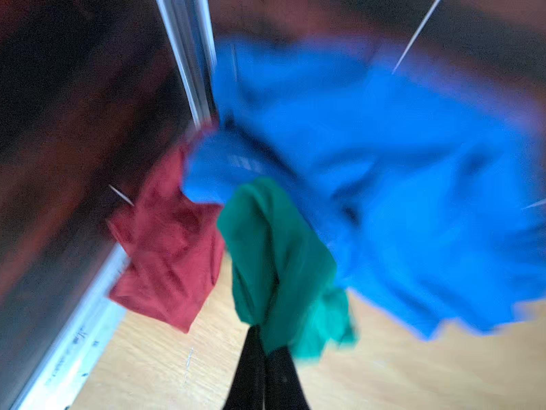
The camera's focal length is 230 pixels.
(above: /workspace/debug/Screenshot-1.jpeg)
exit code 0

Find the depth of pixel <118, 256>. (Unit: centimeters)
29.7
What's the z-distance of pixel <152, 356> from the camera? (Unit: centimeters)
27.6
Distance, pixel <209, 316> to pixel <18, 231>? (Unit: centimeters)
21.3
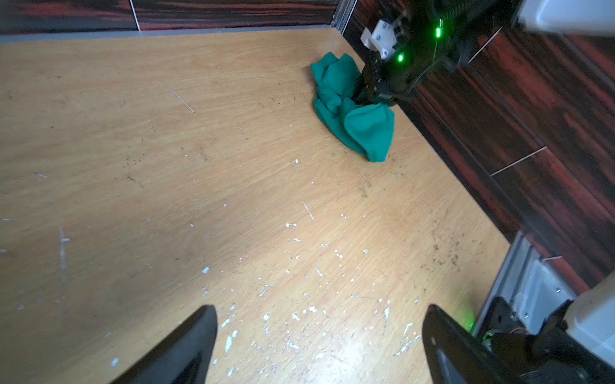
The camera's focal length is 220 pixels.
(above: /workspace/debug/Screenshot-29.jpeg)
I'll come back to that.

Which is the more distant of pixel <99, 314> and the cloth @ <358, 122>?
cloth @ <358, 122>
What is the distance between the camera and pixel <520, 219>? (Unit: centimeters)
51.6
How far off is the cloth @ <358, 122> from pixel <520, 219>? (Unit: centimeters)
46.1
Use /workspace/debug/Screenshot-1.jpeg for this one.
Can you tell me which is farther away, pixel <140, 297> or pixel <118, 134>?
pixel <140, 297>
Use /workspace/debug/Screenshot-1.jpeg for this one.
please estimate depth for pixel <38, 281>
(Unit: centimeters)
21.1
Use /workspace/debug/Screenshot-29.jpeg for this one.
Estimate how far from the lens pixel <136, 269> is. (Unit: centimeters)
23.9
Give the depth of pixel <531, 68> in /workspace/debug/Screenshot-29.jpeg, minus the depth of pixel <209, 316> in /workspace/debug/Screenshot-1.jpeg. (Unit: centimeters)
10.2
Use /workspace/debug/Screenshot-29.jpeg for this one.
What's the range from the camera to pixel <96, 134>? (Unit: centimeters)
28.1
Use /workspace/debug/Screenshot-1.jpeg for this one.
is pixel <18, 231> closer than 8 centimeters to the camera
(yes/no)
no
